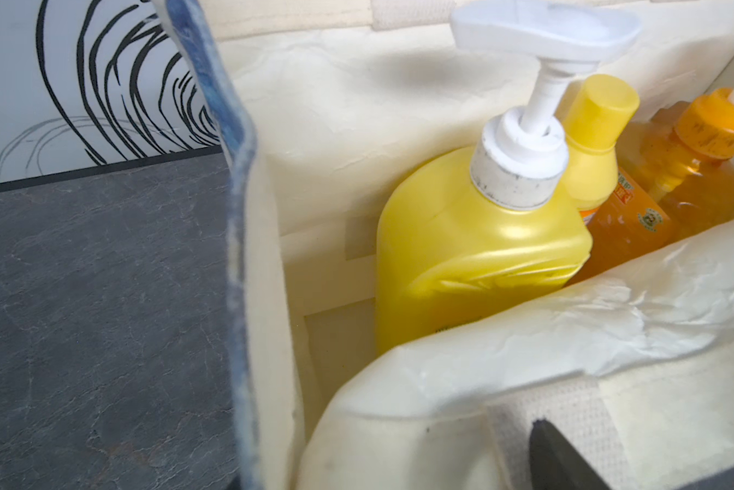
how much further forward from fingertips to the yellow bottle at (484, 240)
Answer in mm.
around 69mm
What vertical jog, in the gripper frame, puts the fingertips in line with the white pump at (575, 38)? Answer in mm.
86mm up
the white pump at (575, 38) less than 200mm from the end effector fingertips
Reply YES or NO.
YES
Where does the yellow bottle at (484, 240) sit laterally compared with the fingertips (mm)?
29mm to the right
